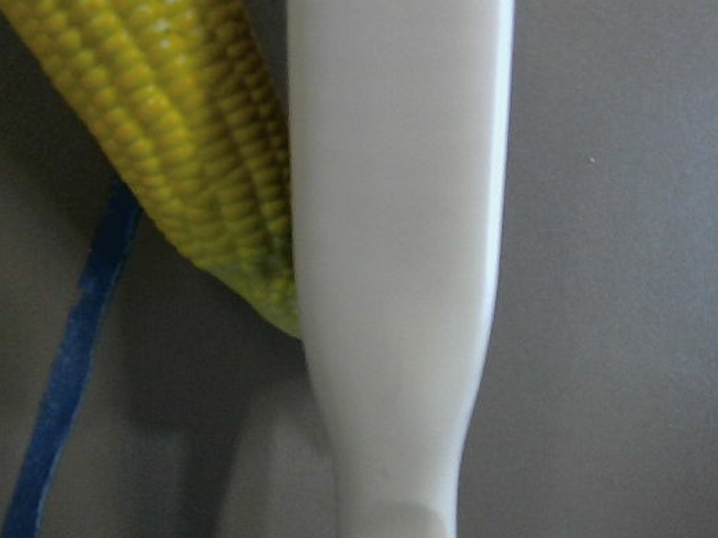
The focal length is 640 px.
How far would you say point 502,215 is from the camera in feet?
0.68

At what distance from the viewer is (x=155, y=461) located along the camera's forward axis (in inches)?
7.25

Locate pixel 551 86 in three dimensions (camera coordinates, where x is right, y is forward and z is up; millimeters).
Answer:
(61, 205, 58)

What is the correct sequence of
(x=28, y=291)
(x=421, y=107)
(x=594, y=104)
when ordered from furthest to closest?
(x=594, y=104)
(x=28, y=291)
(x=421, y=107)

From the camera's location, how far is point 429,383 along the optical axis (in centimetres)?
11.1

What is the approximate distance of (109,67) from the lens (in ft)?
0.42

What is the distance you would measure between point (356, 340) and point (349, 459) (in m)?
0.02

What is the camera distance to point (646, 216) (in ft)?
0.73

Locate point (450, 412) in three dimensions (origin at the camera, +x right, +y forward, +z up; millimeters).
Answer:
(16, 113, -25)

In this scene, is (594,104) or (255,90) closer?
(255,90)

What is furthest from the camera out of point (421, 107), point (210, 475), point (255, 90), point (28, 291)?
point (210, 475)

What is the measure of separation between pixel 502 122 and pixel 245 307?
0.10 meters

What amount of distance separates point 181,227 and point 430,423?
7.3cm

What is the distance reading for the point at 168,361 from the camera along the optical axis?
18.1cm

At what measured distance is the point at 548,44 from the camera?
0.666 ft

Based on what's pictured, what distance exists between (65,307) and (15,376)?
23 millimetres

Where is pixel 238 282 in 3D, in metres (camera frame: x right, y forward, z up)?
(-0.030, 0.156, -0.003)

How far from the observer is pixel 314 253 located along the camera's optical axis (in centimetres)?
11.0

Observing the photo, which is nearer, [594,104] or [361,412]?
[361,412]

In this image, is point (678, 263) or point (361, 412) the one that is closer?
point (361, 412)

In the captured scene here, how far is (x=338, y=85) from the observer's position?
0.10 meters

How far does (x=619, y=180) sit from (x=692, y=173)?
29 millimetres

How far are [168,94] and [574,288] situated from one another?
0.482 feet
